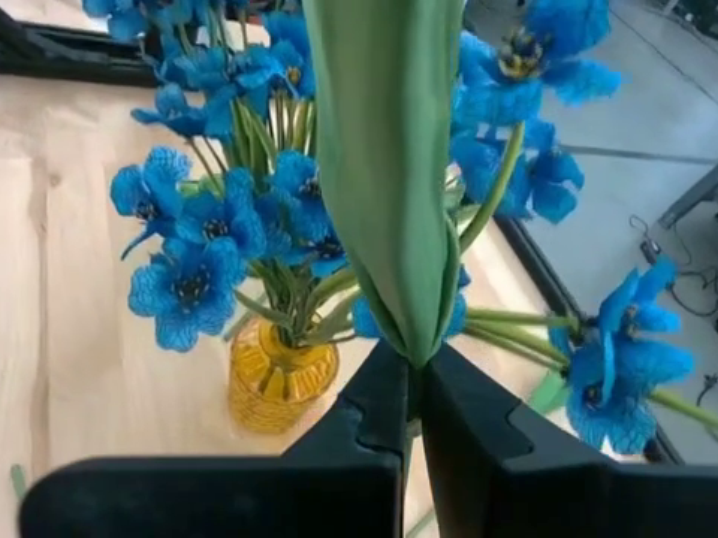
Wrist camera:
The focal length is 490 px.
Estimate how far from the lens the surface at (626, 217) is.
2489 mm
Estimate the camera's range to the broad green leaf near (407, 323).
98 mm
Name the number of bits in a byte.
Eight bits
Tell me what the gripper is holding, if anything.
A green leaf
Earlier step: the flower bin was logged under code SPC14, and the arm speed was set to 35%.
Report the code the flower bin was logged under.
The flower bin was logged under code SPC14.
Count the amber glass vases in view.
One
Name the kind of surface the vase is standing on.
A light wooden tabletop
